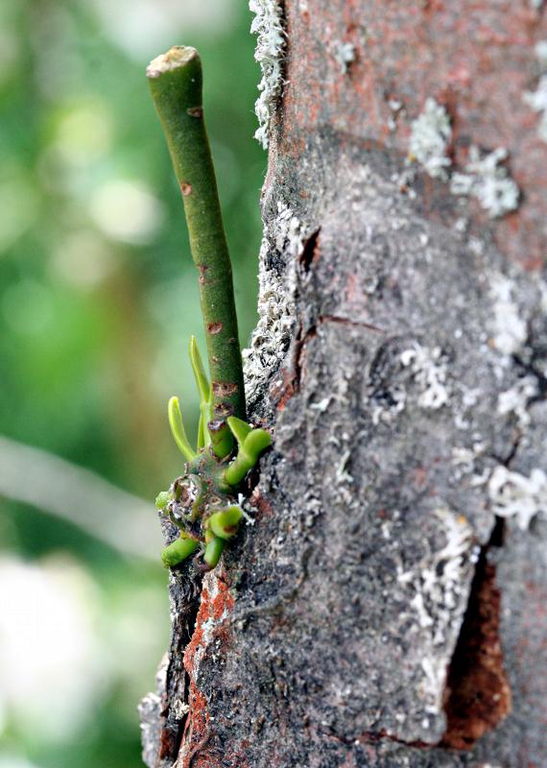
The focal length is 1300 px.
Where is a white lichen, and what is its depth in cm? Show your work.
Pixel: (441, 597)
Edges: (426, 708), (451, 511)
Span in the image = sqrt((451 - 426)^2 + (708 - 511)^2) = 199 px
True span ≈ 2.9 cm
Depth = focal length * true span / span in the image = 1300 * 2.9 / 199 = 18.9 cm
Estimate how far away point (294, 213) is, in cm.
21.9
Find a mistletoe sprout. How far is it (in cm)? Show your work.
Pixel: (224, 392)
Edges: (181, 46), (216, 564)
Span in the image = sqrt((216 - 181)^2 + (564 - 46)^2) = 519 px
True span ≈ 8.6 cm
Depth = focal length * true span / span in the image = 1300 * 8.6 / 519 = 21.5 cm
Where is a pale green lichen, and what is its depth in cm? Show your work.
Pixel: (432, 139)
Edges: (430, 97), (434, 178)
Span in the image = sqrt((434 - 430)^2 + (178 - 97)^2) = 81 px
True span ≈ 1.1 cm
Depth = focal length * true span / span in the image = 1300 * 1.1 / 81 = 17.7 cm
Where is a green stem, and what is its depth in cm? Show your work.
Pixel: (202, 219)
Edges: (173, 49), (236, 415)
Span in the image = sqrt((236 - 173)^2 + (415 - 49)^2) = 371 px
True span ≈ 6.0 cm
Depth = focal length * true span / span in the image = 1300 * 6.0 / 371 = 21.0 cm
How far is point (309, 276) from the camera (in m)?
0.20
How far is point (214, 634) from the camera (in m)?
0.22
